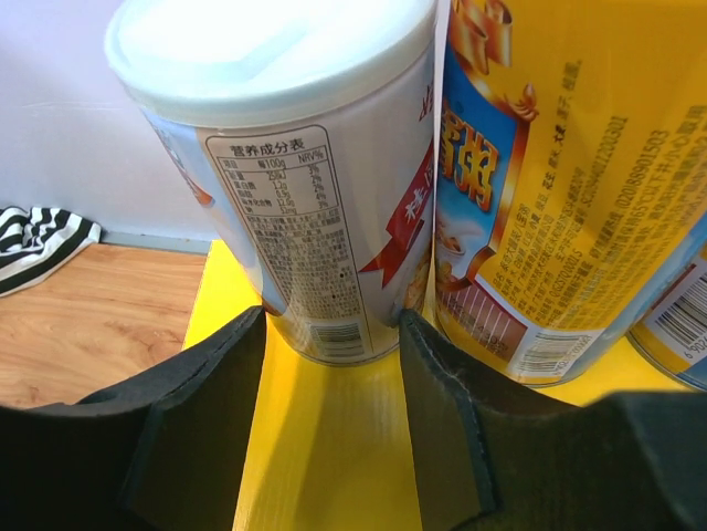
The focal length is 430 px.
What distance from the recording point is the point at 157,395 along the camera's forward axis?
76 mm

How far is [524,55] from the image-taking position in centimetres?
6.5

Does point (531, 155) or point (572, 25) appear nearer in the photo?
point (572, 25)

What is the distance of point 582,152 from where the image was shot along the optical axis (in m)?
0.069

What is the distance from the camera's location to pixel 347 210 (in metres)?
0.091

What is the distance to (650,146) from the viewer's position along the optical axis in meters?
0.061

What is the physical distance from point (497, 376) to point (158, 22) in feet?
0.312

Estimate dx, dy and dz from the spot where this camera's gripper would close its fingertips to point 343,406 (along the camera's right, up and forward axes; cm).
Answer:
(0.4, -3.3, 0.7)

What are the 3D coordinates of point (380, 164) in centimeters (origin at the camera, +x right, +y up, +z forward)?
(0.6, 2.0, 8.6)

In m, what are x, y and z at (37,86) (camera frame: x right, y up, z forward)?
(-0.357, 0.200, 0.484)

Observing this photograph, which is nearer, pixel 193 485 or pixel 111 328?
pixel 193 485

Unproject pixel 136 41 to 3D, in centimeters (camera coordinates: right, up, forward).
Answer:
(-3.9, 4.0, 7.7)

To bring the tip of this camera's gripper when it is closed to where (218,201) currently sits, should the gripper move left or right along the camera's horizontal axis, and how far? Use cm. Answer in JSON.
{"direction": "left", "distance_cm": 2.2}

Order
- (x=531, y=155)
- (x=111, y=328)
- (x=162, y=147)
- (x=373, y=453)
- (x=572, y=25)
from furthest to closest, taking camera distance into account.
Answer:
1. (x=111, y=328)
2. (x=162, y=147)
3. (x=373, y=453)
4. (x=531, y=155)
5. (x=572, y=25)

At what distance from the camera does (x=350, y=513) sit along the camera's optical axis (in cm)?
13.7

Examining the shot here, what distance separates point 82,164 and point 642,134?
0.681m

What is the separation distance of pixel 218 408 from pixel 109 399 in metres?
0.027

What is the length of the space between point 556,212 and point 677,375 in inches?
4.09

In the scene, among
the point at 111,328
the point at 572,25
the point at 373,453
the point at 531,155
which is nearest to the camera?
the point at 572,25

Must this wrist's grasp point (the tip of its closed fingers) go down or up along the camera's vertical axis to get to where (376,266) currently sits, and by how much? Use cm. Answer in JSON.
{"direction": "up", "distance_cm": 1.9}

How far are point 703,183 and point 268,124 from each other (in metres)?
0.068

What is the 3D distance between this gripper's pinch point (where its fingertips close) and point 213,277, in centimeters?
7.4

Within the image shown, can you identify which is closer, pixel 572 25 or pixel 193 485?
pixel 572 25

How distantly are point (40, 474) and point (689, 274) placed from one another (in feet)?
0.493

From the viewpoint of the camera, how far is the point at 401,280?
0.127 metres

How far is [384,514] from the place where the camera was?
135 millimetres

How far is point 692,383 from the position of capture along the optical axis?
0.142 metres
